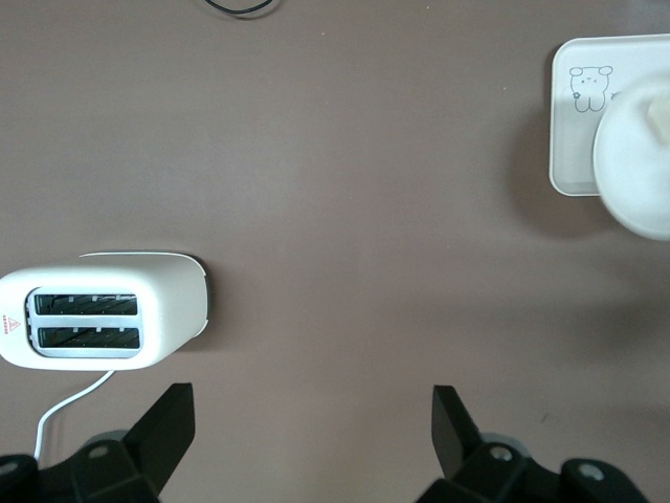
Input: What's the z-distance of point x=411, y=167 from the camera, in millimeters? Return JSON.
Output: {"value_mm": 606}
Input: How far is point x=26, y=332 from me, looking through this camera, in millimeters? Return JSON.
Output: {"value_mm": 504}
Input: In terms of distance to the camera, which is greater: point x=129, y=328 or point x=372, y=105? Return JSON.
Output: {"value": "point x=372, y=105"}
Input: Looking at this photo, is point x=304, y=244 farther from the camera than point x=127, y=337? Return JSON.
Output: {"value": true}
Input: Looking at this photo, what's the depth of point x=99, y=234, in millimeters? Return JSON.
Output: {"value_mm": 633}
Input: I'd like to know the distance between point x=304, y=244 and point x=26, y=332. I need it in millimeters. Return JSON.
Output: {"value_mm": 376}
